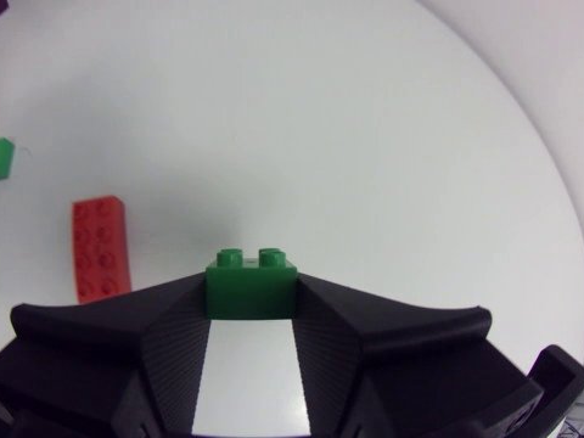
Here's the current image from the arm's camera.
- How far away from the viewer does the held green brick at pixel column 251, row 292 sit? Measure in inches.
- 3.6 inches
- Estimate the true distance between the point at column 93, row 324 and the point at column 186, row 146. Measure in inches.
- 6.3 inches
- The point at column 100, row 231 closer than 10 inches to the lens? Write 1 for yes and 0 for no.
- 1
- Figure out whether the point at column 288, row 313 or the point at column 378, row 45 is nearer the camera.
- the point at column 288, row 313
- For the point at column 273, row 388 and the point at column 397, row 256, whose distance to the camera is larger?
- the point at column 397, row 256
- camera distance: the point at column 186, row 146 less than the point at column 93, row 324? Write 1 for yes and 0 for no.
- 0
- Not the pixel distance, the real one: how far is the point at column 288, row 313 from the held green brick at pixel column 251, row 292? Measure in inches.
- 0.6 inches
